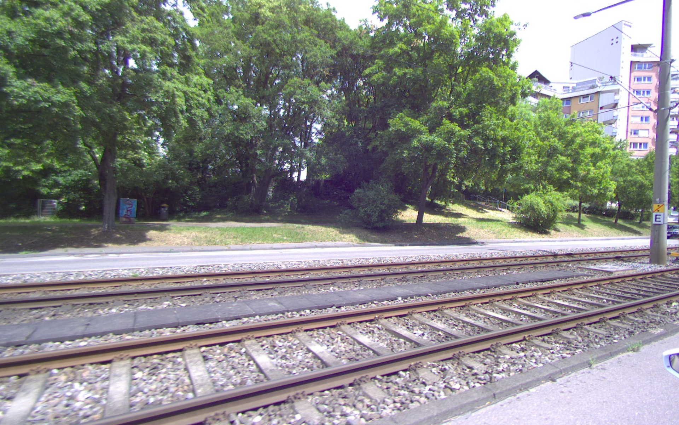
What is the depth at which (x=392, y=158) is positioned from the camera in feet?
73.4

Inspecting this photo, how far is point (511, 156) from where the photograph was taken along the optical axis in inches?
752

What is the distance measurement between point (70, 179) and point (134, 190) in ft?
12.9

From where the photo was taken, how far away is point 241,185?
28937 millimetres

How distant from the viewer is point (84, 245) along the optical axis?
12.4m

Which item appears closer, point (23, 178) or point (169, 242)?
point (169, 242)

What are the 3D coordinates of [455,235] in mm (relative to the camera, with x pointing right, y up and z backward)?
(7468, -1272, -22890)

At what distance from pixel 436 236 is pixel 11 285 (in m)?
19.7

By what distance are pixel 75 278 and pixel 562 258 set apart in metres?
13.8

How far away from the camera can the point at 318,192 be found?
32.4 m

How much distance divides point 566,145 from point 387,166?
65.7ft

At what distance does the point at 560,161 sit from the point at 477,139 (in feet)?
56.5

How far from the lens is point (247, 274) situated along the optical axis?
7.97 m

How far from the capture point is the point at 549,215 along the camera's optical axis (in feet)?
94.8

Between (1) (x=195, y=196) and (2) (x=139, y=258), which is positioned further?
(1) (x=195, y=196)

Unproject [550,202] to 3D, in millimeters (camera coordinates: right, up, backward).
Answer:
(17026, 1008, -28428)

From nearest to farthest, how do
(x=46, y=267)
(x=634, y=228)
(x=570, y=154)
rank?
(x=46, y=267) < (x=570, y=154) < (x=634, y=228)

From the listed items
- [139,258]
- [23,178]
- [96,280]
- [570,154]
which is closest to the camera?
[96,280]

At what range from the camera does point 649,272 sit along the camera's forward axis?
1025 cm

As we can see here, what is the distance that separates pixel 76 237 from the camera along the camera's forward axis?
13213mm

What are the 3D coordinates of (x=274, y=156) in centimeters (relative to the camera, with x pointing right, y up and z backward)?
(-420, 355, -2181)

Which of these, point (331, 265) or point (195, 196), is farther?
point (195, 196)

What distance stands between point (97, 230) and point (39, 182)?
555 inches
